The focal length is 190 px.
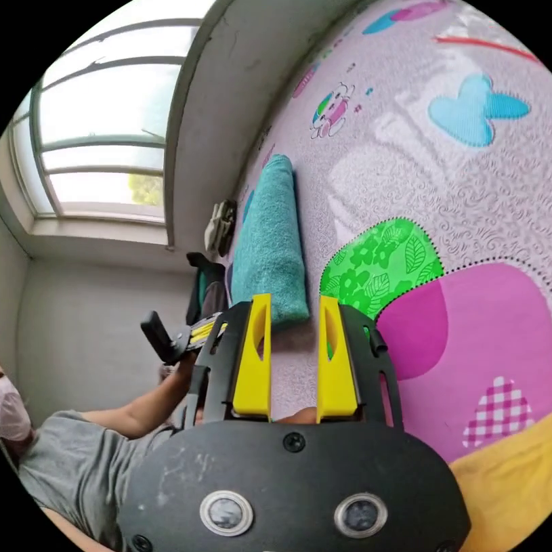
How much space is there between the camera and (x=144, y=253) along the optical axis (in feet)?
5.884

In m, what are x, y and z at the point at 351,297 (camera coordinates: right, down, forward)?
(0.074, 0.020, 0.175)

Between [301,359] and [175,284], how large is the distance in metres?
2.341

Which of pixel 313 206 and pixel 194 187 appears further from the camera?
pixel 194 187

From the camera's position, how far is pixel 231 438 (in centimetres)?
4.1

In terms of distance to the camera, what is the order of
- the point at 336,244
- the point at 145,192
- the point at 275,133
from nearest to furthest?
the point at 336,244 → the point at 275,133 → the point at 145,192

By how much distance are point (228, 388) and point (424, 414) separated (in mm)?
133

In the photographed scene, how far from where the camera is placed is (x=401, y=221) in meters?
0.132

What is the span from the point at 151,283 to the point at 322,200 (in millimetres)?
2409

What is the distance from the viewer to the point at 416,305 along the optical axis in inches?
4.37

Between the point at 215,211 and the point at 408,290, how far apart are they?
1.029 metres

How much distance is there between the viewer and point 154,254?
1.830m

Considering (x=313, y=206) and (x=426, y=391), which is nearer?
(x=426, y=391)

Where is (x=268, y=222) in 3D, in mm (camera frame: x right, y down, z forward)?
(-11, -77, 268)

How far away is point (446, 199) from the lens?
9.5cm

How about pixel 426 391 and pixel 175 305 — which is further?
pixel 175 305

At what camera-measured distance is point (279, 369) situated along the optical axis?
11.48 inches

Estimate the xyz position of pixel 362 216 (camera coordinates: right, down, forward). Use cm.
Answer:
(8.6, -6.2, 17.6)

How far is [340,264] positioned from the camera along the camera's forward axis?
199 mm

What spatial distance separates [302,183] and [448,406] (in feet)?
1.174

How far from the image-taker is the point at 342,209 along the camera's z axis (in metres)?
0.208

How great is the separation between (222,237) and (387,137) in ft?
3.015

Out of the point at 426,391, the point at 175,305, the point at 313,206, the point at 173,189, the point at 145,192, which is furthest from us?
the point at 175,305
